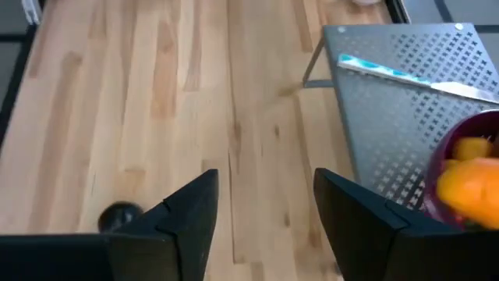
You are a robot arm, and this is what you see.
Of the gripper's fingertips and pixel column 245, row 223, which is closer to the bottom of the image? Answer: Pixel column 245, row 223.
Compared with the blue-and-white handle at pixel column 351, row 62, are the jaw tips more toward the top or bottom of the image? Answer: Bottom.
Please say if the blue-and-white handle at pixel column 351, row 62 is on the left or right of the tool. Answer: Right.
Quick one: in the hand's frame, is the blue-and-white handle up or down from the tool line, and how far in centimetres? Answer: Up 3.4 cm.
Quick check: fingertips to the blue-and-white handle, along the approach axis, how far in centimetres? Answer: 22.8 cm.
